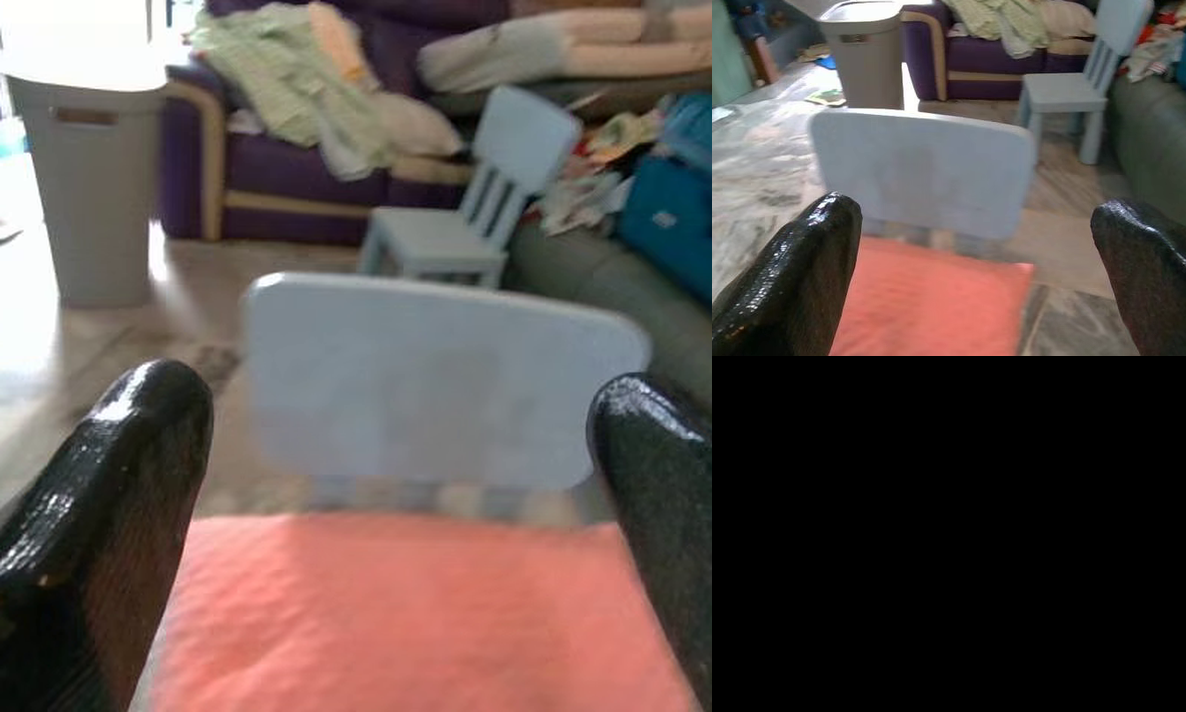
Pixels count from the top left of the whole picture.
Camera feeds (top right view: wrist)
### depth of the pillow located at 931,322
46.4 centimeters

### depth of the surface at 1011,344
45.4 centimeters

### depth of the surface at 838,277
8.5 centimeters

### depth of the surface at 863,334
46.6 centimeters

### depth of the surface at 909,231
64.4 centimeters

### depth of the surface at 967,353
44.0 centimeters

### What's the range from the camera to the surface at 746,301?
5.8 centimeters

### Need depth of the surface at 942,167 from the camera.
56.1 centimeters

